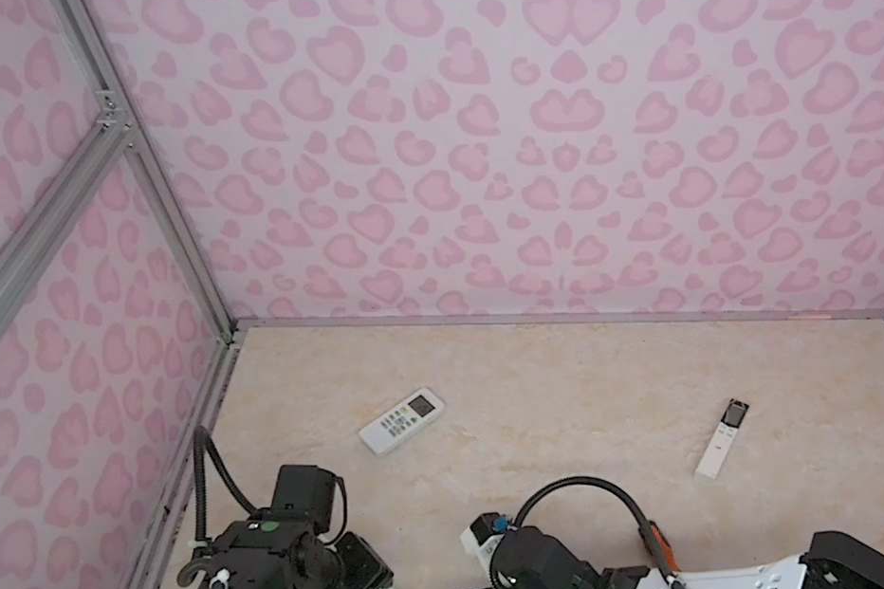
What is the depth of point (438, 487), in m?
1.02
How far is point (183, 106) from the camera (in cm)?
96.2
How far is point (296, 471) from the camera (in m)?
0.71
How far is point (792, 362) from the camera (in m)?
1.18
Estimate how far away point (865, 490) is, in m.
1.03
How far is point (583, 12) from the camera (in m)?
0.89
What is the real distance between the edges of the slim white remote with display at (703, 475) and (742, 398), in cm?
14.5
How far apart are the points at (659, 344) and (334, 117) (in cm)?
62.1
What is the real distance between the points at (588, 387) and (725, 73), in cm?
49.1
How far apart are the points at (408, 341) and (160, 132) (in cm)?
46.9
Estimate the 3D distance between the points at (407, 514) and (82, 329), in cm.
47.7
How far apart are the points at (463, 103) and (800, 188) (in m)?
0.52
